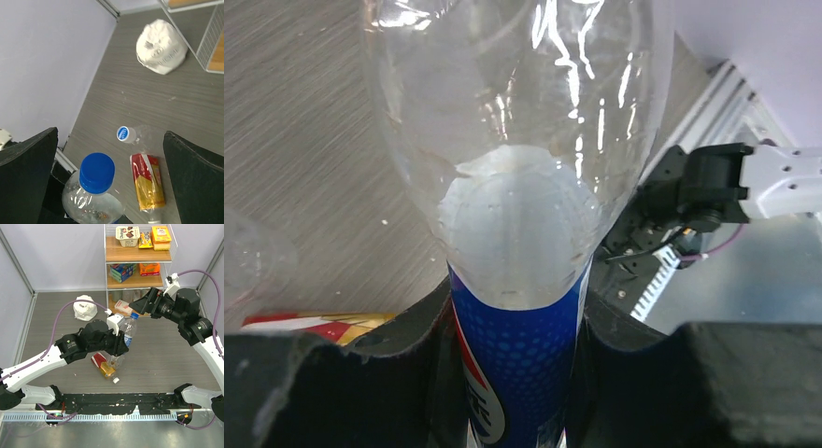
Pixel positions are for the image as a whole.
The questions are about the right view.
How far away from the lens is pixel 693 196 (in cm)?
39.1

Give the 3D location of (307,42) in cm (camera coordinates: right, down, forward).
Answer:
(-21.5, -18.3, 36.1)

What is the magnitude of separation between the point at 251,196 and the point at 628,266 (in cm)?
41.8

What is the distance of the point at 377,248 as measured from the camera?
14.45 inches

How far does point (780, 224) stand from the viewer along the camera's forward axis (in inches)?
24.25

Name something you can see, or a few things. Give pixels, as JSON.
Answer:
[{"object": "clear bottle", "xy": [513, 141]}]

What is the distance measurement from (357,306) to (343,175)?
129 millimetres

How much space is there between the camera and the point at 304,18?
36.2 cm

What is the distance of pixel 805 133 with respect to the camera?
2.039 ft

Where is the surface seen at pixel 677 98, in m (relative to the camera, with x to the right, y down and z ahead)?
(0.232, -0.194, 0.553)

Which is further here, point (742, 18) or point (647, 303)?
point (742, 18)

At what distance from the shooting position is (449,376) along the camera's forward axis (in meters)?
0.091

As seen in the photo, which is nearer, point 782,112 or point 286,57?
point 286,57

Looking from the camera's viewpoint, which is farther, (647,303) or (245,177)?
(647,303)

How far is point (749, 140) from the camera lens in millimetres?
609

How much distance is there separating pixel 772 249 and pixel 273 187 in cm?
69.9

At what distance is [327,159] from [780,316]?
0.688 m

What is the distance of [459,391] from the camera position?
10.2 cm
